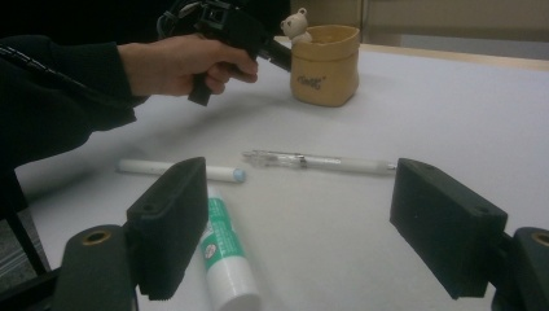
How far back from the lens is the point at 481,71?
36.7 centimeters.

Is the point at 482,156 nearer the camera than the glue stick at 223,259 is? Answer yes or no.
No.

Looking at this photo, what's the depth of the point at 386,263?
17.5 centimeters.

Seen from the camera, which is farther off, the point at 254,86 or the point at 218,52?
The point at 254,86.

